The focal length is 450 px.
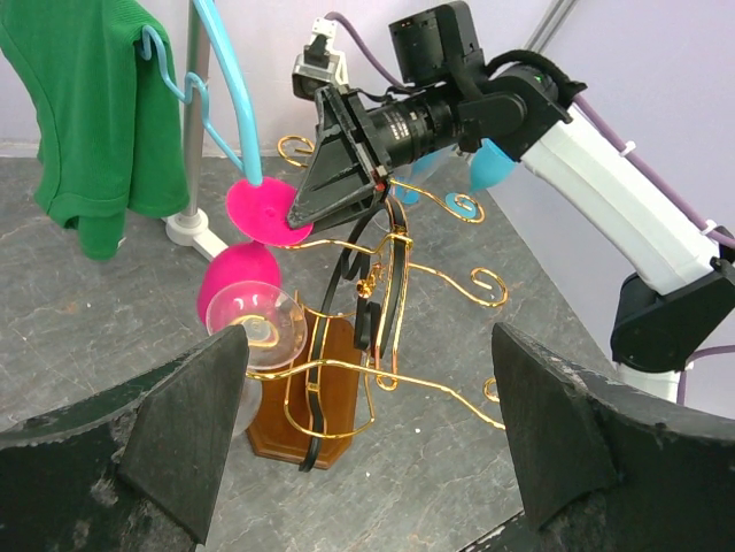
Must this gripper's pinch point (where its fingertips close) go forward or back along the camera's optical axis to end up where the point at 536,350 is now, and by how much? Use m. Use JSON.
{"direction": "back", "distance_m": 0.034}

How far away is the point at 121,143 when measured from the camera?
0.365m

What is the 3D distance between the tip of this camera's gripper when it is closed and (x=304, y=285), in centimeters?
55.2

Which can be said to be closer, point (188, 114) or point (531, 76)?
point (531, 76)

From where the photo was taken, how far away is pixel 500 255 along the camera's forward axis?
0.919 metres

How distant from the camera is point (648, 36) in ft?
2.513

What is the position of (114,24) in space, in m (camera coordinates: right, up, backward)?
(-0.170, 0.164, -0.289)

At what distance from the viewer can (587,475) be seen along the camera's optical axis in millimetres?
83

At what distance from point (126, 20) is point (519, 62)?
30.5cm

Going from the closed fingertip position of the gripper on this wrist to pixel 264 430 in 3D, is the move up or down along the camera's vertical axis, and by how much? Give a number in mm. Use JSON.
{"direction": "down", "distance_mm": 165}

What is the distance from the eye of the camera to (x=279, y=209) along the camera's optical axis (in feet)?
1.272

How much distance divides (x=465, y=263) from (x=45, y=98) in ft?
2.225

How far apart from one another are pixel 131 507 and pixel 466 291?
77.4 cm

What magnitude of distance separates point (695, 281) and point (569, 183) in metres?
0.134

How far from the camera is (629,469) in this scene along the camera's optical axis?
0.069 metres

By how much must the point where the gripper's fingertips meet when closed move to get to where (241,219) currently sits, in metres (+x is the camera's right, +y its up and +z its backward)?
(-0.106, 0.065, -0.215)

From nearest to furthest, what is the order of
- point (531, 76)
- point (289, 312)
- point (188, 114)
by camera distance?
1. point (289, 312)
2. point (531, 76)
3. point (188, 114)

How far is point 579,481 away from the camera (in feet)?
0.283

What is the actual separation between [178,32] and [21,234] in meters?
0.333

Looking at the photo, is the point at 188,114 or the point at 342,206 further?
the point at 188,114

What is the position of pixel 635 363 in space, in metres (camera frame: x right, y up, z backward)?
(0.254, -0.086, -0.432)

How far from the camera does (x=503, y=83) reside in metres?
0.360

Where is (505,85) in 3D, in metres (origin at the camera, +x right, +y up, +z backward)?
(0.106, 0.153, -0.359)

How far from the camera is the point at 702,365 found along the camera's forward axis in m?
0.774

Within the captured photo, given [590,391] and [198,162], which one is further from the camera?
[198,162]

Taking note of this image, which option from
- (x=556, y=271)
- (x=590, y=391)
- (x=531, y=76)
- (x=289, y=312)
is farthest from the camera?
(x=556, y=271)

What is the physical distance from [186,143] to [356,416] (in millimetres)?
405
